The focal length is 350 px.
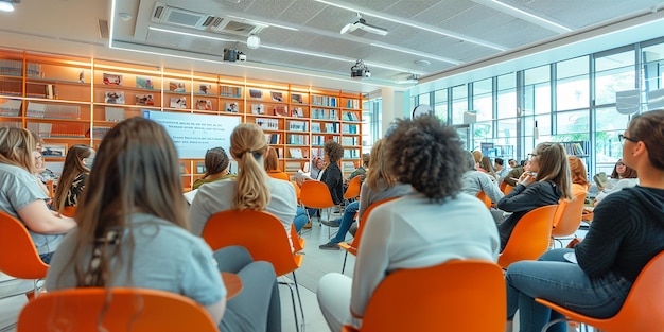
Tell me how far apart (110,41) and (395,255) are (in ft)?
21.5

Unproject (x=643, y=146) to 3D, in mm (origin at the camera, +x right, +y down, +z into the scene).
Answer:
(1237, -76, 1410)

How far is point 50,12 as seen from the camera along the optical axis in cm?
475

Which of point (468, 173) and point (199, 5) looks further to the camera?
point (199, 5)

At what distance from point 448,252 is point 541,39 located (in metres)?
7.02

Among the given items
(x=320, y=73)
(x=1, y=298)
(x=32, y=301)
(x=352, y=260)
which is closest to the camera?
(x=32, y=301)

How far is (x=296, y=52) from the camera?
7027 millimetres

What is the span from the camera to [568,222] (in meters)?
3.10

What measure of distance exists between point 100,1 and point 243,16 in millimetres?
1814

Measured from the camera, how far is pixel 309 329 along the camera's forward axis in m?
2.21

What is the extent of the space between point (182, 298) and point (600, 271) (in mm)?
1498

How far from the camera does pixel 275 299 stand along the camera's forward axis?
163 centimetres

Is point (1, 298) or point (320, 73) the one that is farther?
point (320, 73)

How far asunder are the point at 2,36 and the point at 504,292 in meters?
7.66

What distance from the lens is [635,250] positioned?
4.25ft

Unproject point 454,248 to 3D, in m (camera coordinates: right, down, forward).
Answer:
(0.36, 0.24, 1.05)

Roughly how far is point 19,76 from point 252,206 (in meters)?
6.93

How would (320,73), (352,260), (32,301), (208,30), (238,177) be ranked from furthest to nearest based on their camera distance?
(320,73), (208,30), (352,260), (238,177), (32,301)

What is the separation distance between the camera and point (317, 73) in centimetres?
829

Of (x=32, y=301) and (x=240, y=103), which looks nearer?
(x=32, y=301)

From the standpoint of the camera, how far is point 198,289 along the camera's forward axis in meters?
0.85

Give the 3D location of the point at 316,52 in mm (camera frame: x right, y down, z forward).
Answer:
(-306, -2258, 7059)

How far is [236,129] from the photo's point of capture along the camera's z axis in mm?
2059
